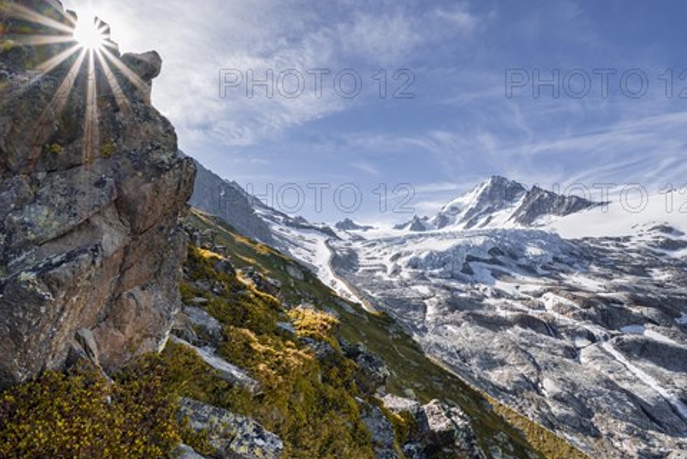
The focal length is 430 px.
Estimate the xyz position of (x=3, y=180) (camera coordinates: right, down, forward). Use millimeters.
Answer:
(-10522, -1492, 13742)

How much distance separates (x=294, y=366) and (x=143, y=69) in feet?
43.1

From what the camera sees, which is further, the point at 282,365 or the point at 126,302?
the point at 282,365

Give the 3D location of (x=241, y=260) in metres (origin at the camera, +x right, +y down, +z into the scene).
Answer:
(-15.73, 4.94, 66.80)

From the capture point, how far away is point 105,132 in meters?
14.9

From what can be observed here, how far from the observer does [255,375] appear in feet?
47.2

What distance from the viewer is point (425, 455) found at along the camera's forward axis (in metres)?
17.0

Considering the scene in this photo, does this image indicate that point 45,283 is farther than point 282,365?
No

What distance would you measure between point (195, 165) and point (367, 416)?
11620 mm

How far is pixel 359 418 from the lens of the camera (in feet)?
52.4

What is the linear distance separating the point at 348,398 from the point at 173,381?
21.7ft

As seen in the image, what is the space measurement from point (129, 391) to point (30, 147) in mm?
8646

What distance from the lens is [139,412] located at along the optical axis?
10518mm

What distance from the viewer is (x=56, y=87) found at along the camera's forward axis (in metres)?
14.9

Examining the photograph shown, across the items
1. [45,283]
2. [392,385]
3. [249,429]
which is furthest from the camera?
[392,385]

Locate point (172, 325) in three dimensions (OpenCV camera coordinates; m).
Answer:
(-5.58, 3.15, 14.18)

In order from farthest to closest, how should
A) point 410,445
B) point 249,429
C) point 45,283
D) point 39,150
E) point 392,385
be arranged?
point 392,385 > point 410,445 > point 39,150 > point 249,429 > point 45,283

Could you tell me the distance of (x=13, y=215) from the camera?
43.4 ft

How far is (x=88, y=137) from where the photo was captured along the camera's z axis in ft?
47.8

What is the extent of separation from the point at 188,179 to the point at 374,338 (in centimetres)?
4701

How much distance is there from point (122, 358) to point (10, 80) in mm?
10207

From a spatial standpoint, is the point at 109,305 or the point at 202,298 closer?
the point at 109,305

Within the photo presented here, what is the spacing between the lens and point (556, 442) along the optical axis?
54884 millimetres
